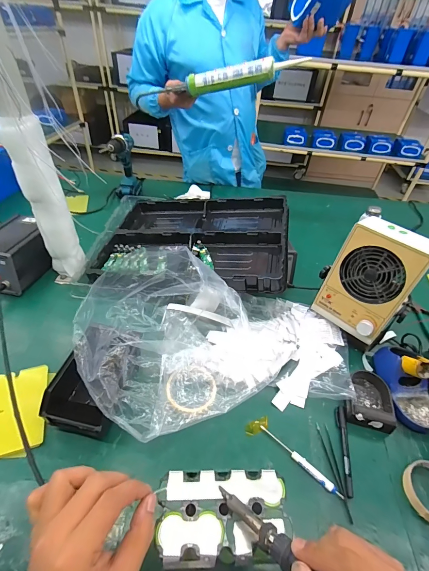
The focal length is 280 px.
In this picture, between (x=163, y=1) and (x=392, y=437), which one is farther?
(x=163, y=1)

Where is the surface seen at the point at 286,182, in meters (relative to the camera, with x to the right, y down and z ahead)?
(0.678, -0.982, 2.674)

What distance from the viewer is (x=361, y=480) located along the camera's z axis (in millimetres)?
435

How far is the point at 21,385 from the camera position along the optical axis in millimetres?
494

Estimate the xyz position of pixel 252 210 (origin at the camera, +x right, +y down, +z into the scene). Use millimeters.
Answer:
(107, -214, 804)

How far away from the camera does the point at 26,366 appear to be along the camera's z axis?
21.07 inches

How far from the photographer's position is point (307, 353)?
59.0 centimetres

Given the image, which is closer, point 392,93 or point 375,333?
point 375,333

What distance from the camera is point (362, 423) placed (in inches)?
19.25

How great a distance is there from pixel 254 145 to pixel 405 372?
0.966 metres

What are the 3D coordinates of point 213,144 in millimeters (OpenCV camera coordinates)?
(-5, -533, 1064)

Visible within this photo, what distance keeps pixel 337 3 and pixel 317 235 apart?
66.0 centimetres

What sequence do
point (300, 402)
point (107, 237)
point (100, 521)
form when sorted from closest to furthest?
point (100, 521)
point (300, 402)
point (107, 237)

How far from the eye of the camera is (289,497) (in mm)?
424

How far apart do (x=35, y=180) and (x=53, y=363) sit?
37.2cm

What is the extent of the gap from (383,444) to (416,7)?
2.752 m

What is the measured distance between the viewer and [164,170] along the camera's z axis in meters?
2.628

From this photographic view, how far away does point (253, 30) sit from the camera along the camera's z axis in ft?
3.127

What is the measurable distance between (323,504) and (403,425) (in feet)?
0.677

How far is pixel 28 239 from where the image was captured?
0.669 meters

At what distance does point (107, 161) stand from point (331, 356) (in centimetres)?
234.4

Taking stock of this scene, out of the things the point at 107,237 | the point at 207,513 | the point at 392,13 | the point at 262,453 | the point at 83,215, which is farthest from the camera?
the point at 392,13

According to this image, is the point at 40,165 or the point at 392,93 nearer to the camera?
the point at 40,165
